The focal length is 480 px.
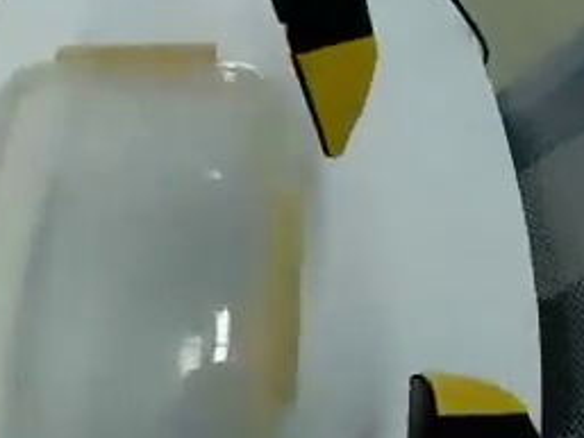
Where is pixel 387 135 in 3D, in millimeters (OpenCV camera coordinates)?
(51, -42, 247)

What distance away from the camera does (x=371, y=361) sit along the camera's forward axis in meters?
0.206

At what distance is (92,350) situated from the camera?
0.629 ft

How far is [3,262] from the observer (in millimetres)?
199

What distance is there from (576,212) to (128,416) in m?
0.254

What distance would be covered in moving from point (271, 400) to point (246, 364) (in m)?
0.019

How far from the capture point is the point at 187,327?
201 mm

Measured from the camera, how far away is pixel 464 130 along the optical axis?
0.255 m

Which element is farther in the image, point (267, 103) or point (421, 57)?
point (421, 57)

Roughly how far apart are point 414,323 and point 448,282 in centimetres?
2.7

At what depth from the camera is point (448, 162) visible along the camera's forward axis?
246 mm

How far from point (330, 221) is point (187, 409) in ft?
0.349

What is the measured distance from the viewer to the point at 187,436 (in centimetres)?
18.5

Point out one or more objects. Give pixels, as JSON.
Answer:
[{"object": "clear plastic container", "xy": [112, 314]}]

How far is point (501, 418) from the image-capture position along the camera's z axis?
0.092 metres

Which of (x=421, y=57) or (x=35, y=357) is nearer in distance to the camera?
(x=35, y=357)

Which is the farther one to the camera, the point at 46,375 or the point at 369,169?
the point at 369,169

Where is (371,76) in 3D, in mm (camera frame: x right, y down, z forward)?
(22, -37, 122)
